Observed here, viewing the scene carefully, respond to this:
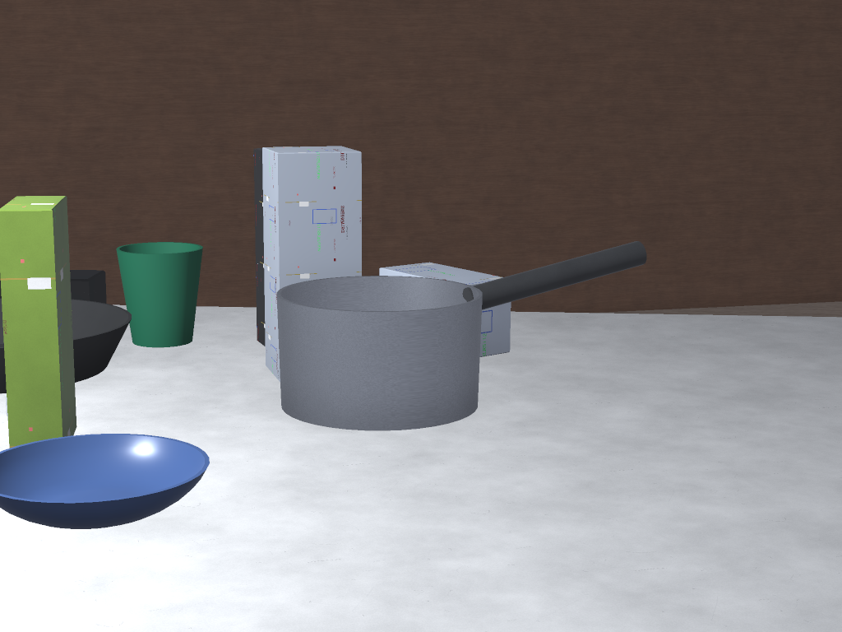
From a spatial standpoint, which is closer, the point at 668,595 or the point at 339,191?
the point at 668,595

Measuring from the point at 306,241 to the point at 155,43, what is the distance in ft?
11.26

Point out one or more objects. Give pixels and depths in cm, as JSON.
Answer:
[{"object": "bowl", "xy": [97, 478], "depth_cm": 93.1}, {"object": "cup", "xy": [160, 290], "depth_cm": 135.0}]

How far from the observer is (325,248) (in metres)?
1.21

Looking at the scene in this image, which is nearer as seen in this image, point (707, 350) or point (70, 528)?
point (70, 528)

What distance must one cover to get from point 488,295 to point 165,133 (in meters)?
3.51

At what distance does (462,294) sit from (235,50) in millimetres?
3508

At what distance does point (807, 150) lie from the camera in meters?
5.13

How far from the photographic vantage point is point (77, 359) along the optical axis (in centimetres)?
120.7

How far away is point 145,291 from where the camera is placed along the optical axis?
135.1 cm

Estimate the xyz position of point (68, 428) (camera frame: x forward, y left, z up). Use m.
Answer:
(1.025, 0.262, -0.083)

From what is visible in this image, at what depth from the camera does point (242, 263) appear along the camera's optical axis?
466.4cm

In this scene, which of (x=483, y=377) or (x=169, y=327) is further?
(x=169, y=327)

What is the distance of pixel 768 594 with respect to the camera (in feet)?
2.49

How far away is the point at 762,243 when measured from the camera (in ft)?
16.91

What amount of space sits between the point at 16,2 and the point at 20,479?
372.6 centimetres

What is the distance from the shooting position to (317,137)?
4.65 m

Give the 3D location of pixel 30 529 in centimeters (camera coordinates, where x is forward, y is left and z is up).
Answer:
(85.3, 24.2, -13.2)
